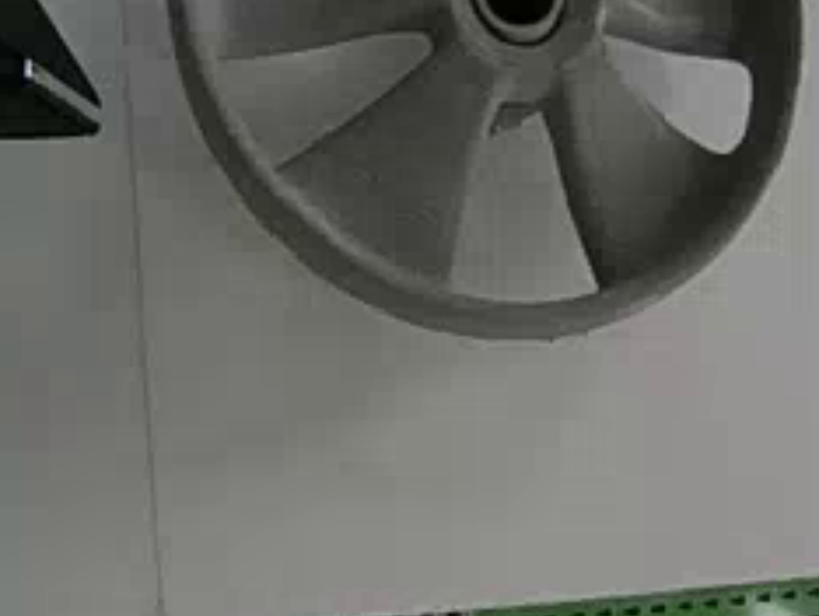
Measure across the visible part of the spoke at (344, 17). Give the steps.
Physical size ≈ 8.8 cm
Edges: (222, 17), (428, 17)
Size in pixels = 428 - 222 = 206 px
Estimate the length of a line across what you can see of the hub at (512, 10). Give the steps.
Physical size ≈ 3.5 cm
Edges: (481, 10), (561, 10)
Size in pixels = 561 - 481 = 80 px
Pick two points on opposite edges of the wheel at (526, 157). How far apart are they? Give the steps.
Physical size ≈ 25.3 cm
Edges: (218, 157), (778, 157)
Size in pixels = 778 - 218 = 560 px
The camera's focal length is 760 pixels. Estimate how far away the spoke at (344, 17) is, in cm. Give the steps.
Distance from the camera = focal length * physical size / size in pixels = 760 * 8.8 / 206 = 32.5 cm
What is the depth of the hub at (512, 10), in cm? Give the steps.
Distance from the camera = focal length * physical size / size in pixels = 760 * 3.5 / 80 = 33.2 cm
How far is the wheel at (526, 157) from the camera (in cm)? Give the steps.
Distance from the camera = focal length * physical size / size in pixels = 760 * 25.3 / 560 = 34.3 cm
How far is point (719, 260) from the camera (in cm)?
44.3
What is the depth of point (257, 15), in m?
0.322
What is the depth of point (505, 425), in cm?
43.3
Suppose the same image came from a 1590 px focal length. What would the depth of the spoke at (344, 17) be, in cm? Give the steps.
Distance from the camera = focal length * physical size / size in pixels = 1590 * 8.8 / 206 = 67.9 cm
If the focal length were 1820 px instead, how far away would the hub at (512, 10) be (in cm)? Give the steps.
Distance from the camera = focal length * physical size / size in pixels = 1820 * 3.5 / 80 = 79.6 cm
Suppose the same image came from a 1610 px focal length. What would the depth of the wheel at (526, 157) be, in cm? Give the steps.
Distance from the camera = focal length * physical size / size in pixels = 1610 * 25.3 / 560 = 72.7 cm
